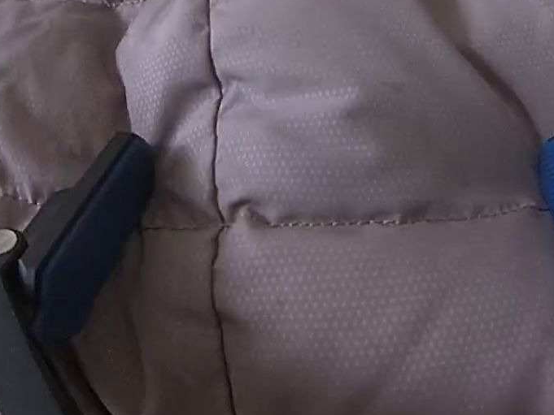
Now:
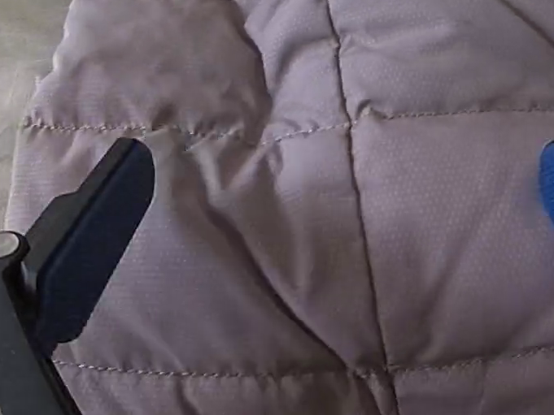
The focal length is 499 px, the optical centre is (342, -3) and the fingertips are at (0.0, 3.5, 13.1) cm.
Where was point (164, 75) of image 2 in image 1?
[3, 117]
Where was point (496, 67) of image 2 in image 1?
[431, 150]
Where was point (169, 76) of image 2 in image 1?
[8, 120]
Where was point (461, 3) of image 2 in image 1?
[393, 39]
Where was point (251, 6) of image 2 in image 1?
[130, 22]
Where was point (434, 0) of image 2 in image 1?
[355, 32]
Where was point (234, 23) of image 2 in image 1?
[100, 48]
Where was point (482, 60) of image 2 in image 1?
[413, 136]
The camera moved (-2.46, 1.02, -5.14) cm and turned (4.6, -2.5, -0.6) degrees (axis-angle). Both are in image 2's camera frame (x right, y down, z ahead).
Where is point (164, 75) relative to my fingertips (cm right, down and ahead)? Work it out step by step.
In image 1: (3, 117)
Lens distortion: too large to triangulate
Estimated depth: about 16.3 cm
Right of the camera: about -6.1 cm
Down from the camera: about 2.7 cm
From the fingertips = (right, down, depth) - fingertips = (-6.1, 2.7, 16.3) - (0.0, 3.5, 13.1) = (-6.1, -0.8, 3.2) cm
Would closing now pinch that exact spot? no
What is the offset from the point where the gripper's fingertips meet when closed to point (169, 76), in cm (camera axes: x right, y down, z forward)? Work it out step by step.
In image 1: (8, 120)
Lens distortion: too large to triangulate
Estimated depth: about 16.3 cm
Right of the camera: about -5.9 cm
Down from the camera: about 2.7 cm
From the fingertips = (right, down, depth) - fingertips = (-5.9, 2.7, 16.3) - (0.0, 3.5, 13.1) = (-5.9, -0.8, 3.2) cm
Would closing now pinch that exact spot? no
